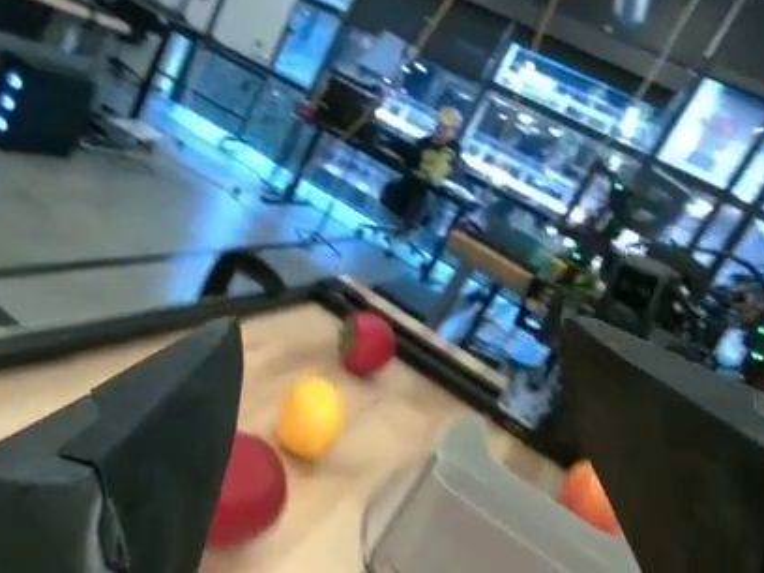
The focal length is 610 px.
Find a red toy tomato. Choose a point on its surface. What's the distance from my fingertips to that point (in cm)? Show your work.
Where the fingertips would meet: pixel (403, 348), depth ≈ 11.0 cm
Red toy tomato: pixel (367, 332), depth ≈ 68.4 cm
Ahead = object depth - fingertip depth = 68.4 - 11.0 = 57.4 cm
Right of the fingertips ≈ 1.3 cm
Down from the fingertips ≈ 8.2 cm
Distance = √(ahead² + right² + down²) = √(57.4² + 1.3² + 8.2²) = 58.0 cm
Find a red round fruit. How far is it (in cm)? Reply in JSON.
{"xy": [251, 504], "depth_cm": 35.3}
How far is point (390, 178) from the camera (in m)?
4.475
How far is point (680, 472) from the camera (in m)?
0.074
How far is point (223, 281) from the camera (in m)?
0.770
